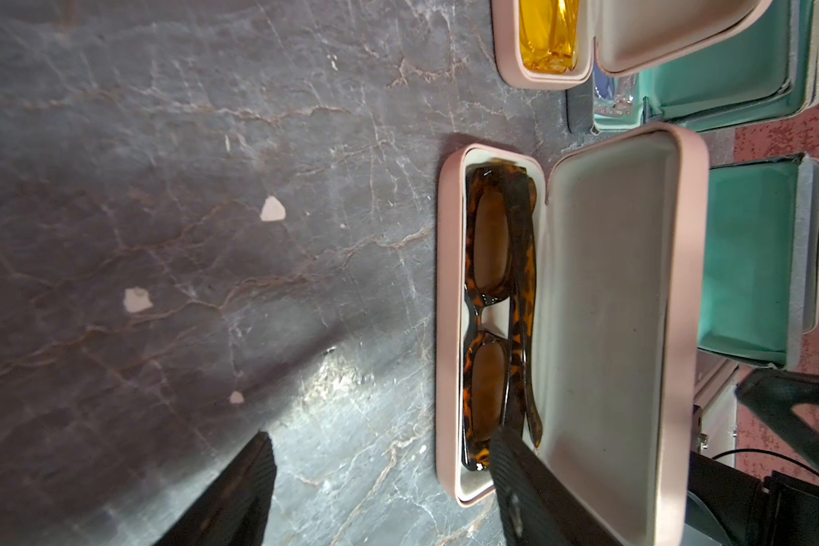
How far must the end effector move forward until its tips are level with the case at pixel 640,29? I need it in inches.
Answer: 5.6
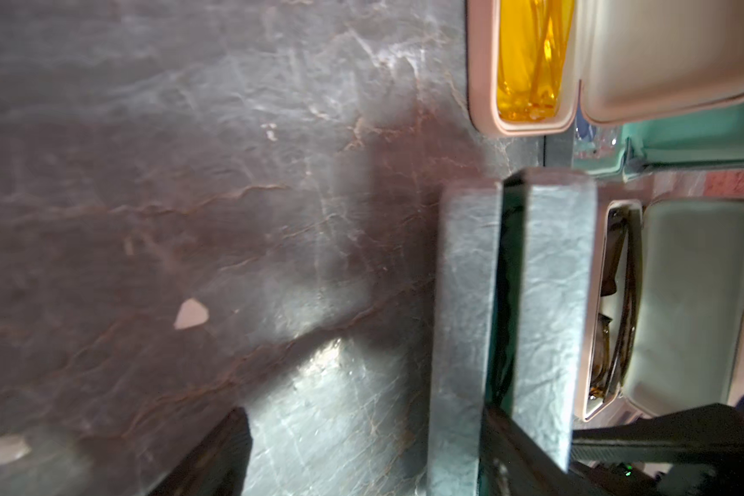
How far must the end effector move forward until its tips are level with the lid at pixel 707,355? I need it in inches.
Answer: 3.6
